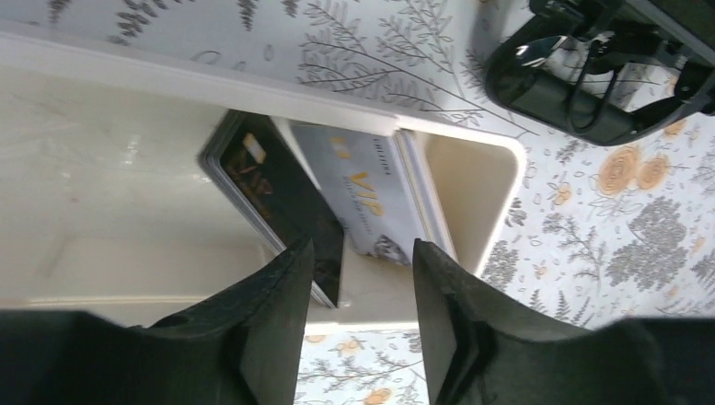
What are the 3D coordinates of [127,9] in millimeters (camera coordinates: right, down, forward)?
(-85, -72, 148)

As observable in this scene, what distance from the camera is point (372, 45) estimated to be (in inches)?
7.24

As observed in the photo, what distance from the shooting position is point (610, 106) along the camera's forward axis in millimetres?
221

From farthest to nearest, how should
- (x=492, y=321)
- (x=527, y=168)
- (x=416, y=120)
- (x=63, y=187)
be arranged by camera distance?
(x=527, y=168) → (x=63, y=187) → (x=416, y=120) → (x=492, y=321)

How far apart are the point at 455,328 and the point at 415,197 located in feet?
0.28

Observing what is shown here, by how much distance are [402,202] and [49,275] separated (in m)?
0.14

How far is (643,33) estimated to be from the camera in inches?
7.03

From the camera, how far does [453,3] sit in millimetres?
187

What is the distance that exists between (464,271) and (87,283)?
140 millimetres

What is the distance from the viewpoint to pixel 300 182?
0.18 meters

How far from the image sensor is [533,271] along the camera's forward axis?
11.84 inches

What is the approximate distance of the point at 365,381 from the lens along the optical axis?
29.0 cm

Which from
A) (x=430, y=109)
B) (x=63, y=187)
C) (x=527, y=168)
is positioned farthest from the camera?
(x=527, y=168)

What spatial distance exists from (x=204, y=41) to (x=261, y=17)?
0.083ft

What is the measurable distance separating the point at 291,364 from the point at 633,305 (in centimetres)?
40.1

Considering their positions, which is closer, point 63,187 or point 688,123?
point 63,187

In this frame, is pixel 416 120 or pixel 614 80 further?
pixel 614 80

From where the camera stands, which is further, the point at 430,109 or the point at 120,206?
the point at 430,109

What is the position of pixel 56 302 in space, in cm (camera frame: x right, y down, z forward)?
(-10.4, 3.5, 14.0)

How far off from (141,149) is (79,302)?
0.06m

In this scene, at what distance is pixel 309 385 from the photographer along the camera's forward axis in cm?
27.1

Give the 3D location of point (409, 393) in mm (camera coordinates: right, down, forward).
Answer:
(42, 153, 316)

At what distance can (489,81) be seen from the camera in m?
0.20
